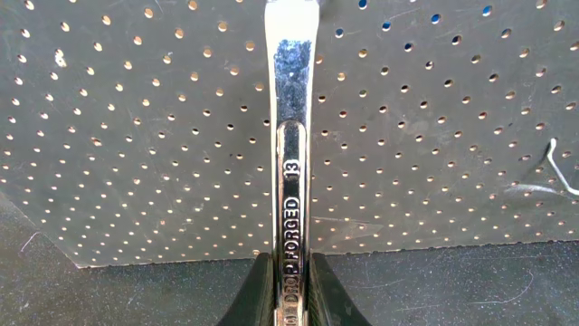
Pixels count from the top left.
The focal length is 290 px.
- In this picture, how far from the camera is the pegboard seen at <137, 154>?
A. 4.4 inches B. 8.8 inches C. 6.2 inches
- B.
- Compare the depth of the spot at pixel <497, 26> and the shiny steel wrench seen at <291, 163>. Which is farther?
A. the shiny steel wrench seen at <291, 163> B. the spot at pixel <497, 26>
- B.
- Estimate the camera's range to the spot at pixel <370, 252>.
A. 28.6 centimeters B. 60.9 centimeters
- A.
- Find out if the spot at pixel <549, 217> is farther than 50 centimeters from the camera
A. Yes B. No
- B.
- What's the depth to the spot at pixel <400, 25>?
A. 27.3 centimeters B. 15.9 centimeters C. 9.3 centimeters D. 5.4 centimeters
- B.
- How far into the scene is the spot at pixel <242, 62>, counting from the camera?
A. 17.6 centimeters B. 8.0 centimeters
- A.
